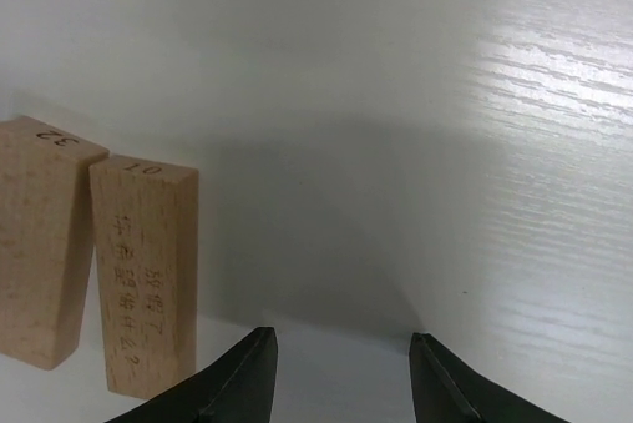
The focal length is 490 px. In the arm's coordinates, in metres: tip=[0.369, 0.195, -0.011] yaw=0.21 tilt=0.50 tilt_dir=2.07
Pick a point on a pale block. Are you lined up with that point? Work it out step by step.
Pale block: pixel (38, 236)
Where the gripper would land: (340, 338)
Offset right in the picture ≈ -0.084 m
Offset up in the picture ≈ 0.035 m
Picture right, in the arm's axes = (cos(yaw), sin(yaw)) = (cos(0.21), sin(0.21)) = (0.978, 0.208)
Picture up, in the arm's axes = (-sin(yaw), cos(yaw)) = (-0.208, 0.978)
Move = offset right × picture right + offset up × picture up = -0.084 × (0.978, 0.208) + 0.035 × (-0.208, 0.978) = (-0.089, 0.017) m
Target = tip + move = (0.369, 0.195) + (-0.089, 0.017) = (0.280, 0.212) m
Length of the move = √((-0.089)² + 0.017²) = 0.091 m
Lined up (within 0.02 m)? 0.091 ≥ 0.02, so no
